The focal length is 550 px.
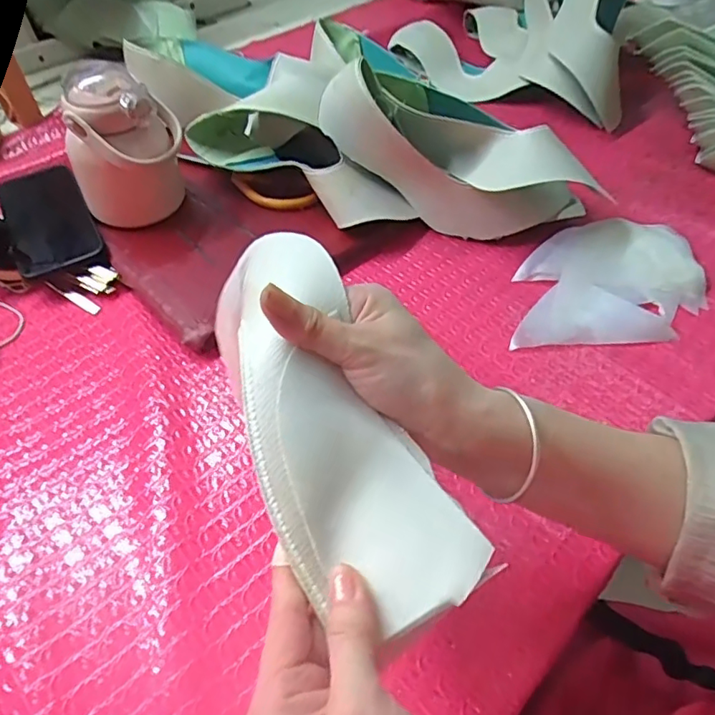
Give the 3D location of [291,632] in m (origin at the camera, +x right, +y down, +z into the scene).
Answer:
(-0.025, 0.105, 0.207)

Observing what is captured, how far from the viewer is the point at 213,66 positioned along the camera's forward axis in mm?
628

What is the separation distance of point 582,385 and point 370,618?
11.83 inches

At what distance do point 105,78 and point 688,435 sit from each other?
522 mm

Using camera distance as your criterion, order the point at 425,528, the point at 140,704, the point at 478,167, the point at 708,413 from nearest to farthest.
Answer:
the point at 425,528
the point at 140,704
the point at 708,413
the point at 478,167

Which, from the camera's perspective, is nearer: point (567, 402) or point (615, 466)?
point (615, 466)

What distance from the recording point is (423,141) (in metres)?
0.542

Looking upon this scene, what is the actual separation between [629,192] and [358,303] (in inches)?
18.88

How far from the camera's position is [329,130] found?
543 mm

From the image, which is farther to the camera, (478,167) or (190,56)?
(190,56)

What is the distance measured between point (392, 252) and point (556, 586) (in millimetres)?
344

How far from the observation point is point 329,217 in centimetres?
55.0

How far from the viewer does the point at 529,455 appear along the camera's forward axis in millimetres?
265

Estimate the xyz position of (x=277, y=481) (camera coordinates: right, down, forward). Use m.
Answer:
(-0.034, 0.052, 0.230)

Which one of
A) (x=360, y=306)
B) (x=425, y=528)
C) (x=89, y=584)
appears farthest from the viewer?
(x=89, y=584)

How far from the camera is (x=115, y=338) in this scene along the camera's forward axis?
0.483 metres

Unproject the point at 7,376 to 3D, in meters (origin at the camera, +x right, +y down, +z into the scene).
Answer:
(-0.293, 0.016, 0.458)

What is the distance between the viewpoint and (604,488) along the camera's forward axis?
27.4cm

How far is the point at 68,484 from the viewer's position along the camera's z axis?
0.392 m

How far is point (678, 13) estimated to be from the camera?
81.6cm

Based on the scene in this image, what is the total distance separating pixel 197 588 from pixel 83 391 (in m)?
0.200

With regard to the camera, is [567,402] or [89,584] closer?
[89,584]
